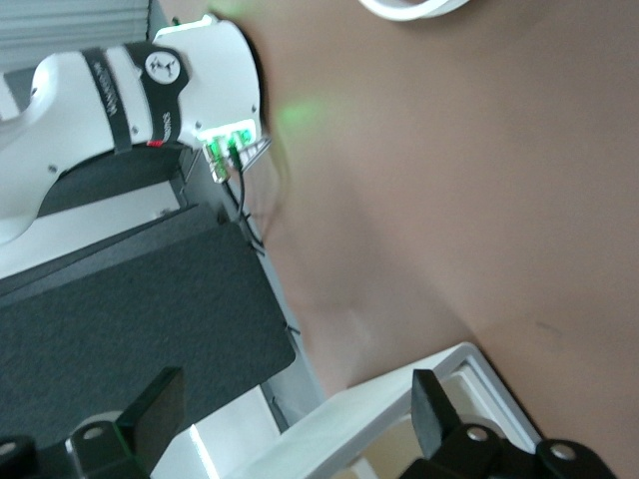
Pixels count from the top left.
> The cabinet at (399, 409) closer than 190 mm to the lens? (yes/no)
no
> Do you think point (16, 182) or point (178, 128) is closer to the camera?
point (16, 182)
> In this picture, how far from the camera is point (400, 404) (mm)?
314 mm
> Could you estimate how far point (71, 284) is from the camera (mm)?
2377 mm
